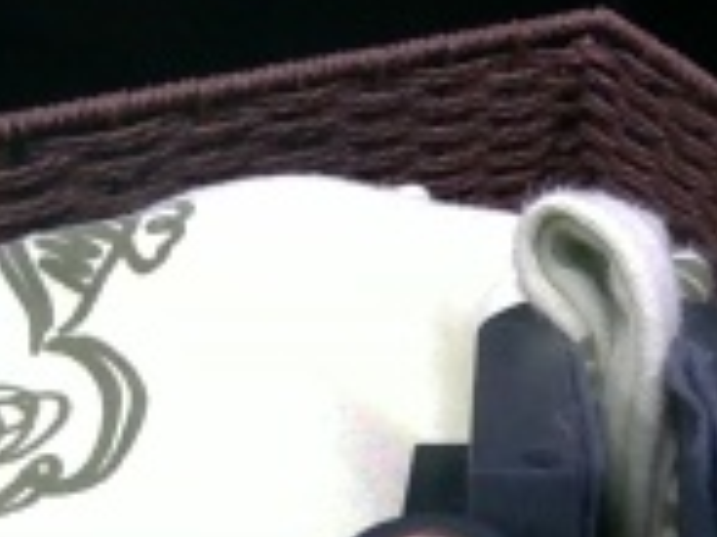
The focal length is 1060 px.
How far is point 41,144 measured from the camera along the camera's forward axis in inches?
11.87

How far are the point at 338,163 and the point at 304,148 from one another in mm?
13

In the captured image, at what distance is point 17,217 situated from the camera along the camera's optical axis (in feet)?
1.02

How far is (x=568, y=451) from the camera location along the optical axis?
0.08 metres

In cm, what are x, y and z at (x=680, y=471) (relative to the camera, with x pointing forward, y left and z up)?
(8.4, -2.7, -1.7)

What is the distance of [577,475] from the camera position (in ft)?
0.25

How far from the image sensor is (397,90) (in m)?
0.34

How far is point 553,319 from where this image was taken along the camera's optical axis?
0.10 metres

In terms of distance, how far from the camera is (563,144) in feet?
1.22

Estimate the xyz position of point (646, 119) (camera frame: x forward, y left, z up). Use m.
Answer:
(0.340, -0.094, 0.048)

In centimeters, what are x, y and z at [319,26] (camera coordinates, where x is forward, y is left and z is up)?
(102.0, 3.1, 22.1)

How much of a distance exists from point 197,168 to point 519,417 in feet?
0.82

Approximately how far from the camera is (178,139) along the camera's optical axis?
1.039 ft

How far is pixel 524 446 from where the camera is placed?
0.263ft
